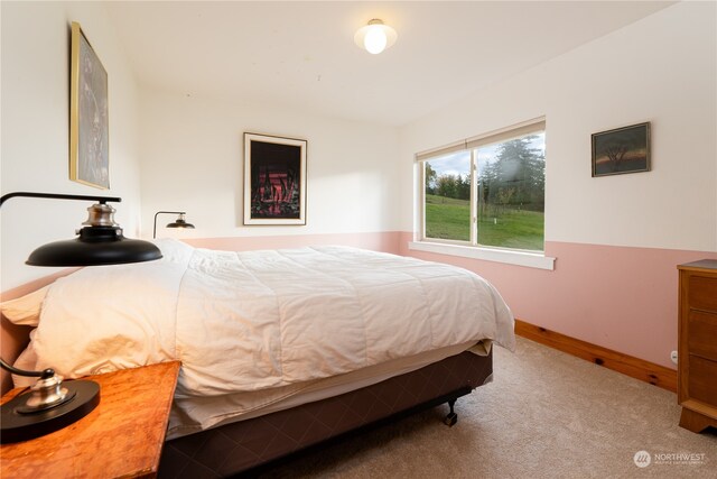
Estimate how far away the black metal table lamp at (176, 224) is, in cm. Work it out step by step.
Opposite edges: (152, 235), (194, 225)
True size ≈ 37.6 cm
Size in the image = √((194 − 152)² + (235 − 225)²) = 43 px
Focal length ≈ 310 px
Depth = focal length × true size ÷ size in the image = 310 × 37.6 ÷ 43 = 271.1 cm
